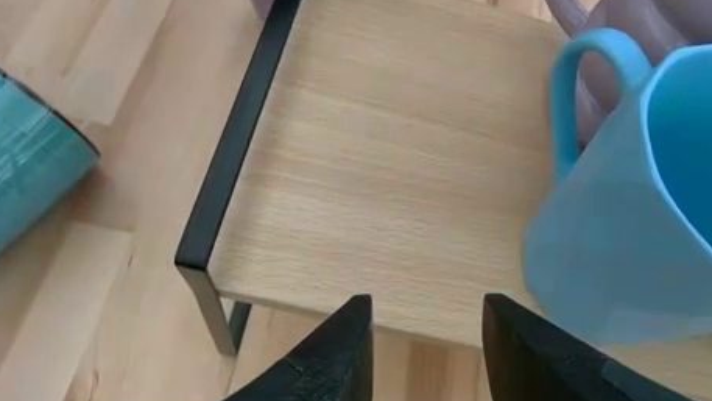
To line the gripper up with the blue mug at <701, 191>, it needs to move 4.7 inches right.
